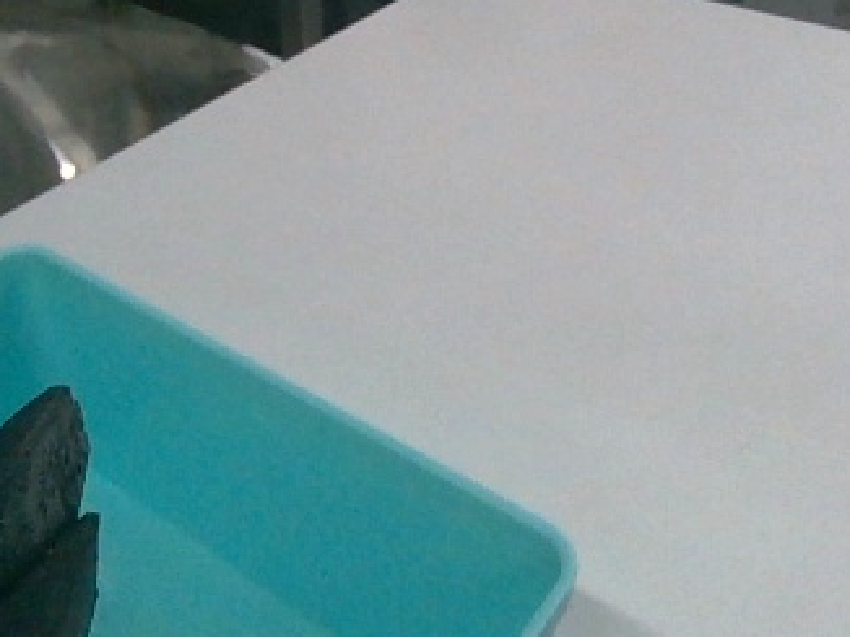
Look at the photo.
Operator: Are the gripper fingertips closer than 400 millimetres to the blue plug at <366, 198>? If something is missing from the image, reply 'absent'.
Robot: absent
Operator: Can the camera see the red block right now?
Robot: No
Operator: Find a shallow turquoise plastic tray and give the pixel. If something is missing from the image, reply 'absent'.
Robot: <360, 484>
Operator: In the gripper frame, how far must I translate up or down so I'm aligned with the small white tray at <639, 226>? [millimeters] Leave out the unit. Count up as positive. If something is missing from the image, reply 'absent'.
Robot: absent
